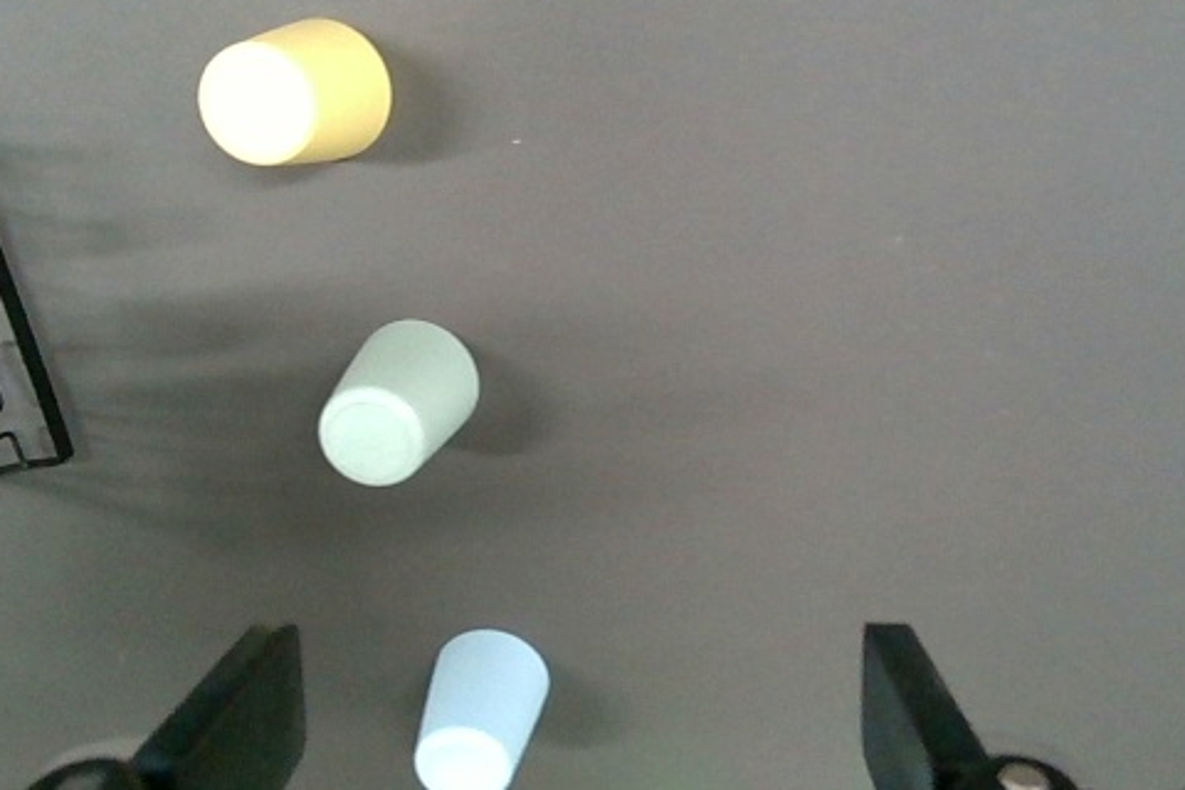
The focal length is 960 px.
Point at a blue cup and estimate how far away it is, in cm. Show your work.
Pixel: (485, 717)
Opposite edges: (425, 701), (531, 736)
Size in the image = sqrt((531 - 425)^2 + (736 - 701)^2) = 112 px
Real size: about 6.7 cm
Depth = focal length * real size / size in the image = 960 * 6.7 / 112 = 57.4 cm
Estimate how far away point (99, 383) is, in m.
0.587
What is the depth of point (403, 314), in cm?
56.1
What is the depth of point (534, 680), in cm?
61.2
